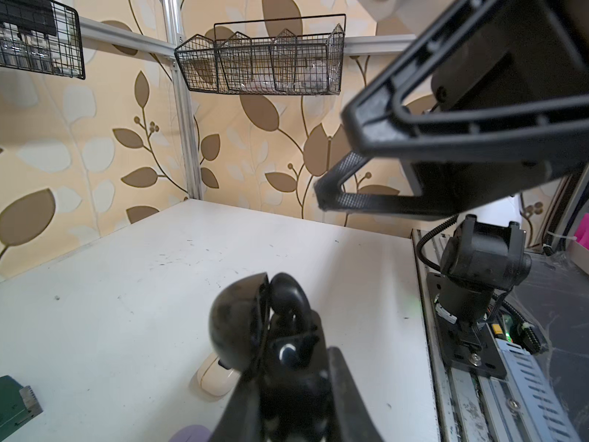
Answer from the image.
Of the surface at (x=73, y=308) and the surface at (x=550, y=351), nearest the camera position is the surface at (x=550, y=351).
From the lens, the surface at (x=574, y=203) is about 51.3 cm away.
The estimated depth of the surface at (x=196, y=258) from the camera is 51.2 cm.
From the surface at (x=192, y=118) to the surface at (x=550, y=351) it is 94.1 cm.
